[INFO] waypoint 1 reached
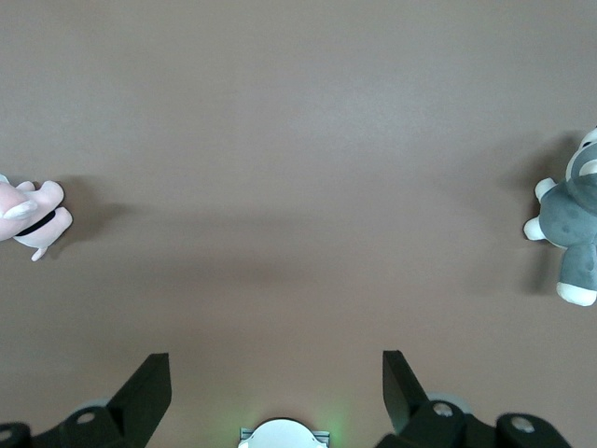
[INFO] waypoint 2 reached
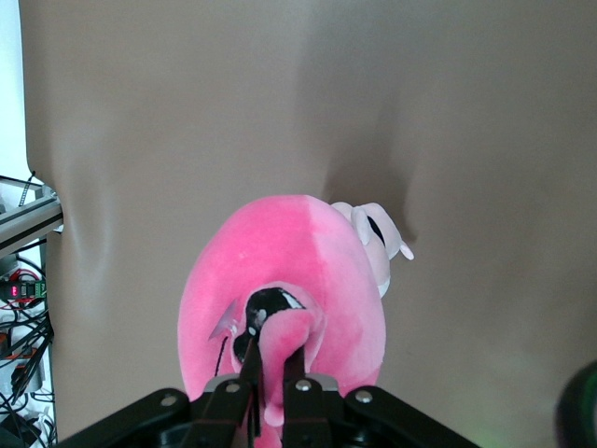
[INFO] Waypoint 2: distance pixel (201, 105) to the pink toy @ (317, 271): 17 in
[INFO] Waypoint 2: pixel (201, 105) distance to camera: 20 in
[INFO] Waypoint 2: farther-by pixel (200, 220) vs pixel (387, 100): 3 in
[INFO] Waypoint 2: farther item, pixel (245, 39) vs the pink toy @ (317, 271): pixel (245, 39)
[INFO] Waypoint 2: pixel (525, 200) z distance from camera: 21 in
